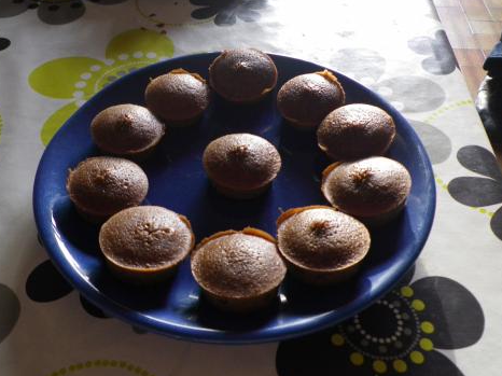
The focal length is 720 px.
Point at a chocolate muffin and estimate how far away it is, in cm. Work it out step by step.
Pixel: (321, 244)
Opposite edges: (278, 232), (365, 255)
Span in the image = sqrt((365 - 278)^2 + (255 - 232)^2) = 90 px
True span: about 7.0 cm
Distance = focal length * true span / span in the image = 720 * 7.0 / 90 = 56.0 cm
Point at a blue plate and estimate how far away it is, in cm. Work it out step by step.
Pixel: (224, 214)
Opposite edges: (33, 205), (431, 221)
Span in the image = sqrt((431 - 33)^2 + (221 - 205)^2) = 398 px
True span: about 33.3 cm
Distance = focal length * true span / span in the image = 720 * 33.3 / 398 = 60.2 cm
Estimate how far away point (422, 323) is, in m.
0.566
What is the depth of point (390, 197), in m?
0.585
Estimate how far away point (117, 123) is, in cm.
64.6
